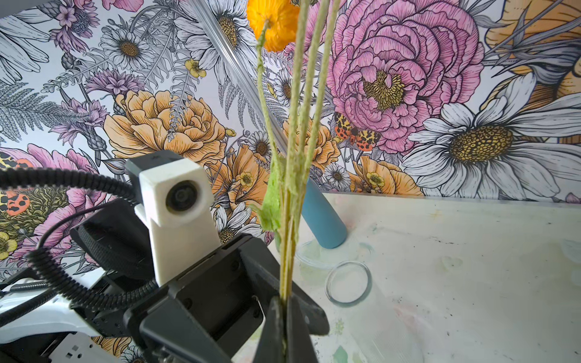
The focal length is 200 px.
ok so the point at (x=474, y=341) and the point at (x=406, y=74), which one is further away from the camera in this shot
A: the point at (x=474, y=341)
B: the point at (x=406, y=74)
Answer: B: the point at (x=406, y=74)
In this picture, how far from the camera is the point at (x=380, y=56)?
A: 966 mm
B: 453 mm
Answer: B: 453 mm
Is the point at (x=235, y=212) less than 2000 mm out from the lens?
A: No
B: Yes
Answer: B: Yes
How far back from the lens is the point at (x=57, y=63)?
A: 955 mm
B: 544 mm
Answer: B: 544 mm
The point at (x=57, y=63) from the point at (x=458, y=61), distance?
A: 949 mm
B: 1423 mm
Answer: A: 949 mm
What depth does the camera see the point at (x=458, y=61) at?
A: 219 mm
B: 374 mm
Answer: B: 374 mm
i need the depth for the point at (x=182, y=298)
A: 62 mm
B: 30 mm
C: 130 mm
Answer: C: 130 mm
